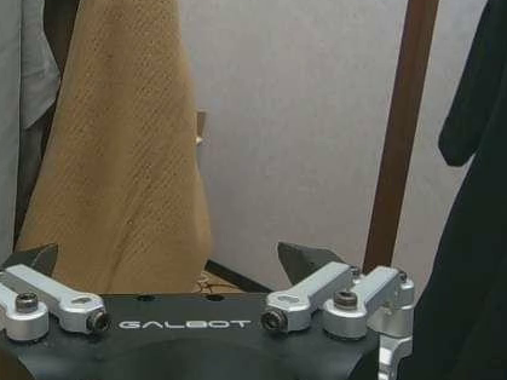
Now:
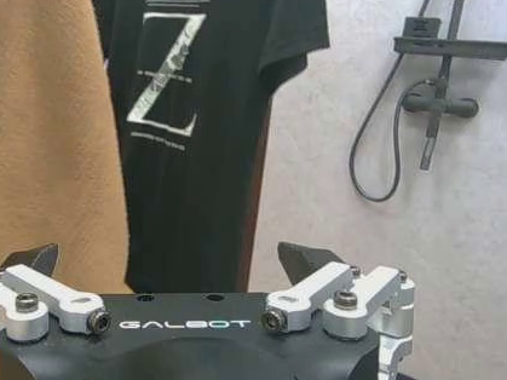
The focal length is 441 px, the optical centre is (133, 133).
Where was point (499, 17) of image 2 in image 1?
out of view
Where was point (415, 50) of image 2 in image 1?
out of view
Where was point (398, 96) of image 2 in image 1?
out of view
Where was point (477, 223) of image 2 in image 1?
out of view
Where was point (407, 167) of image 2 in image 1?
out of view
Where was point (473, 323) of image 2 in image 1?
out of view
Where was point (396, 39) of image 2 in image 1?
out of view
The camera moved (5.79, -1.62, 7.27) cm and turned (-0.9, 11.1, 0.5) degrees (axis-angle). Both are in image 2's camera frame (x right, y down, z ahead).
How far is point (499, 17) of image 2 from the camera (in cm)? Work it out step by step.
In image 1: out of view, so can't triangulate
Depth by eye ≈ 112.2 cm
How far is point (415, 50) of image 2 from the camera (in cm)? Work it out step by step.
In image 1: out of view, so can't triangulate
Depth by eye ≈ 115.6 cm
